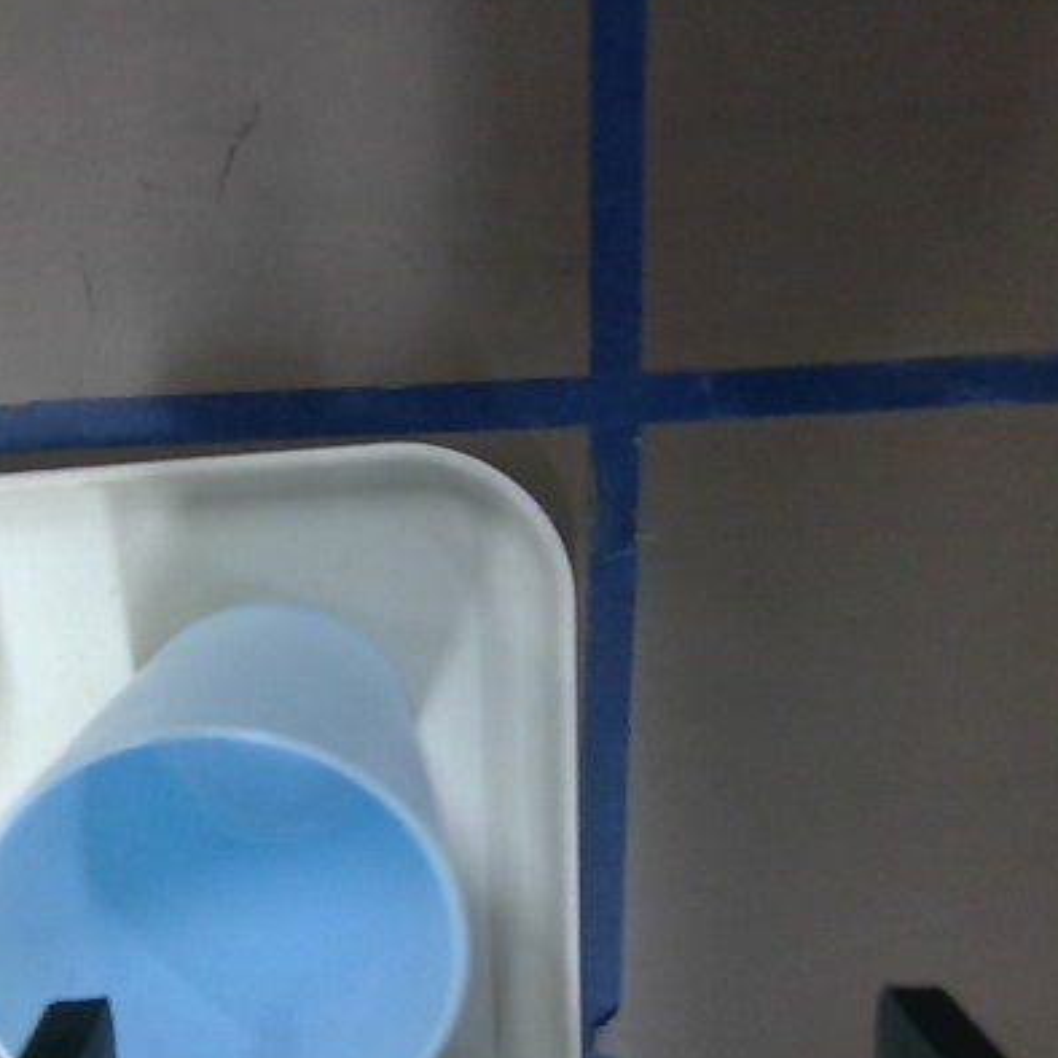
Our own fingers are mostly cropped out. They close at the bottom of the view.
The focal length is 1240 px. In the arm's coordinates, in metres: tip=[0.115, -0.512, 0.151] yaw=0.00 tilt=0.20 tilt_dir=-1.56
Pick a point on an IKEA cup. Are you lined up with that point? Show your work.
IKEA cup: at (226, 866)
Where the gripper would land: (445, 667)
Gap right in the image ≈ -0.047 m
Gap up in the image ≈ -0.034 m
Image right, in the arm's axes = (cos(yaw), sin(yaw)) = (cos(0.00), sin(0.00)) = (1.000, 0.000)
Image up, in the arm's axes = (-sin(yaw), cos(yaw)) = (0.000, 1.000)
Move = gap right × image right + gap up × image up = -0.047 × (1.000, 0.000) + (-0.034) × (0.000, 1.000) = (-0.047, -0.034) m
Goal = tip + move = (0.115, -0.512) + (-0.047, -0.034) = (0.068, -0.546) m
Length of the move = √((-0.047)² + (-0.034)²) = 0.058 m
Lined up (within 0.02 m)? 0.058 ≥ 0.02, so no
